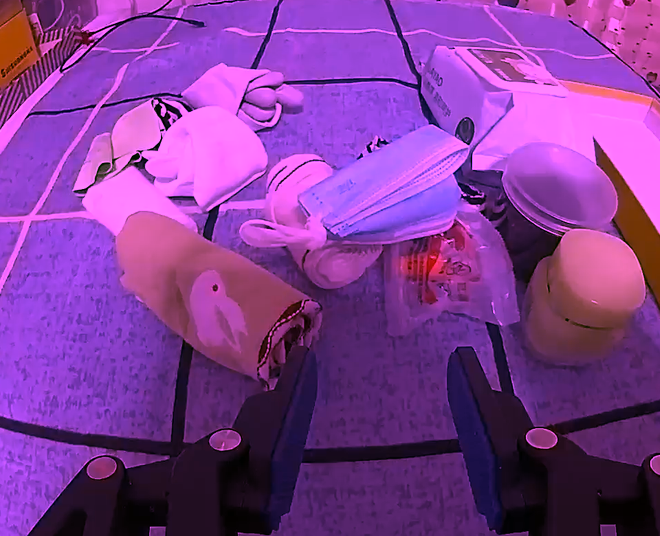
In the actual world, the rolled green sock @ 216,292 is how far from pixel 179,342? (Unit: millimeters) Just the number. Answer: 57
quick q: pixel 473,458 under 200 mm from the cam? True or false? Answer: True.
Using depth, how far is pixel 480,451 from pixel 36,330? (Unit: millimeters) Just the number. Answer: 258
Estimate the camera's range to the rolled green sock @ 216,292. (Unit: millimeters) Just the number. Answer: 179
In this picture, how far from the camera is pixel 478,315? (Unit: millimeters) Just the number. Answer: 211
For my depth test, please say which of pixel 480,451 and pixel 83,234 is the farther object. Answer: pixel 83,234
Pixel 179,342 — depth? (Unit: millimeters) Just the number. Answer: 216
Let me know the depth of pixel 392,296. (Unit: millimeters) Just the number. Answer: 220
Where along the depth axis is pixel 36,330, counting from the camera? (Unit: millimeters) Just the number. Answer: 218
